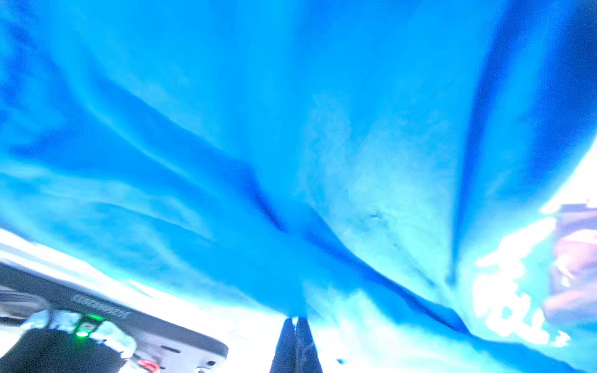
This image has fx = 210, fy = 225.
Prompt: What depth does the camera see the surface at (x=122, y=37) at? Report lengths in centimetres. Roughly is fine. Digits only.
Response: 6

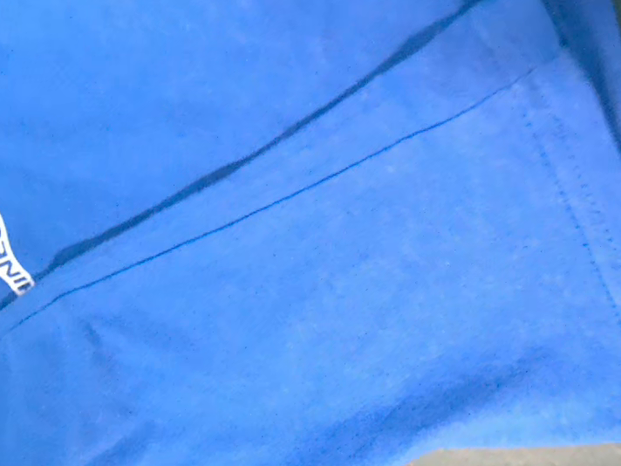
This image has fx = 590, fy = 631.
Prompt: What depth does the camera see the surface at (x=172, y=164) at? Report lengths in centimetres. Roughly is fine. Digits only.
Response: 20

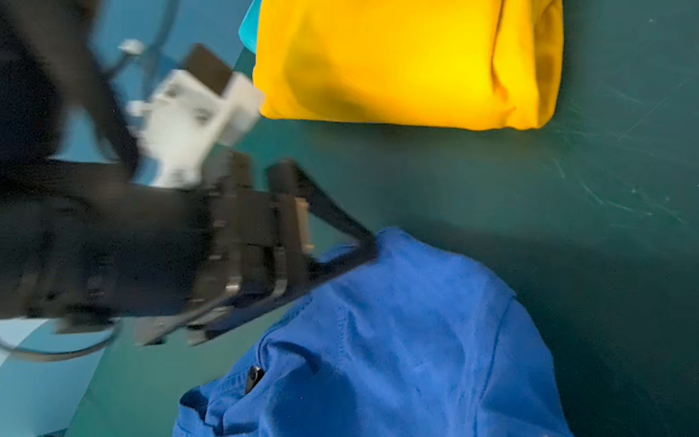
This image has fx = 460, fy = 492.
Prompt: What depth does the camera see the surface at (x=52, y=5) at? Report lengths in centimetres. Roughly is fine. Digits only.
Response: 17

